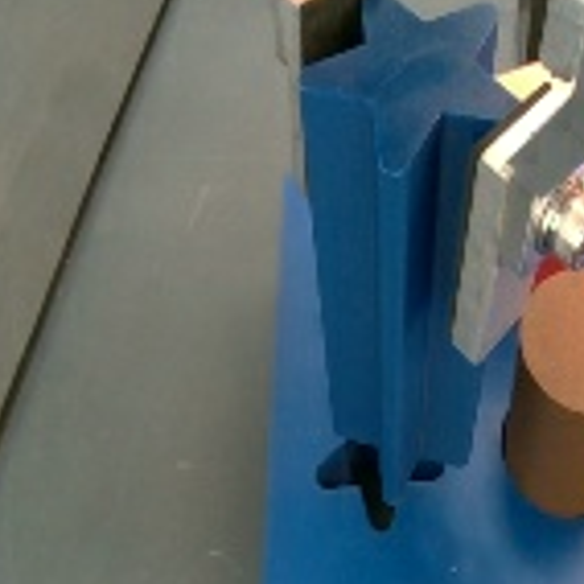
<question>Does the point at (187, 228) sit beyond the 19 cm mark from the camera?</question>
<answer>Yep</answer>
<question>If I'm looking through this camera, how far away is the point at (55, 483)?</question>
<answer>31.1 cm</answer>
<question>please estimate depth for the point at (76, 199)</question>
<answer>39.2 cm</answer>
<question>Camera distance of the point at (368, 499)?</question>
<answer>26.9 cm</answer>
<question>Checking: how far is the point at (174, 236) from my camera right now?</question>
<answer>37.7 cm</answer>
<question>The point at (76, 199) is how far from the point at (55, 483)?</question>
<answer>13.5 cm</answer>
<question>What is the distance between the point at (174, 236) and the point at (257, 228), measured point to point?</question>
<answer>4.7 cm</answer>
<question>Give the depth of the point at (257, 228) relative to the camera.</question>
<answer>36.9 cm</answer>
